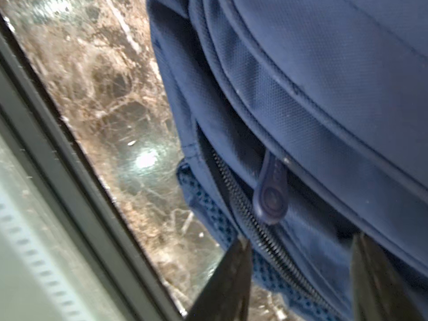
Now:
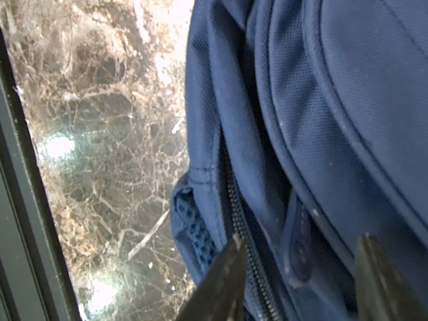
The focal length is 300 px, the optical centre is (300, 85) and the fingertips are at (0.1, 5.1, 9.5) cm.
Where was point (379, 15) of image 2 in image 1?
out of view
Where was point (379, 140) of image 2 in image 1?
[310, 83]
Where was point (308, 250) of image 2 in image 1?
[282, 191]
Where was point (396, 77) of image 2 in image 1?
[313, 20]
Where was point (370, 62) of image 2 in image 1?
[284, 15]
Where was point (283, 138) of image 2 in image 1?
[243, 103]
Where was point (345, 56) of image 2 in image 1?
[259, 16]
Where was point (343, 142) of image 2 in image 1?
[287, 94]
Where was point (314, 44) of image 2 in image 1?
[231, 13]
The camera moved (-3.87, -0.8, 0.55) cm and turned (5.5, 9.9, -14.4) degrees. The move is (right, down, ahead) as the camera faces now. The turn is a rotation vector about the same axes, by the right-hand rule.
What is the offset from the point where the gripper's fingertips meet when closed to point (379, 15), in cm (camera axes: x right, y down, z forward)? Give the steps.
Same point in image 1: out of view, so can't triangulate
Estimated depth ≈ 9.0 cm
Right of the camera ≈ 2.4 cm
Down from the camera ≈ -1.9 cm
From the fingertips = (right, down, depth) - fingertips = (2.4, -1.9, 9.0) - (0.1, 5.1, 9.5) = (2.3, -7.0, -0.5) cm
Between the fingers? no
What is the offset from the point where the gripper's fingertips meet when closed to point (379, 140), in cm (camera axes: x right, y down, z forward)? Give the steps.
Same point in image 1: (310, 83)
Lens distortion: small
Corrected for the turn = (310, 83) rotated by (-5.5, -9.9, 14.4) degrees = (255, 108)
Shift in x = 255 - 379 = -124 px
Pixels from centre = 255 - 300 = -45 px
Depth = (focal length * move right - pixels from centre * move ahead) / shift = (300 * (-3.87) - (-45) * 0.55) / (-124) = (-1161 - (-24.75)) / (-124) = -1136.25 / (-124) = 9.2 cm
Right of the camera = (x - centre x) * depth / focal length = (379 - 300) * 9.2 / 300 = 2.4 cm
Down from the camera = (y - centre y) * depth / focal length = (140 - 85) * 9.2 / 300 = 1.7 cm
From the fingertips = (right, down, depth) - fingertips = (2.4, 1.7, 9.2) - (0.1, 5.1, 9.5) = (2.3, -3.4, -0.3) cm
Between the fingers? no
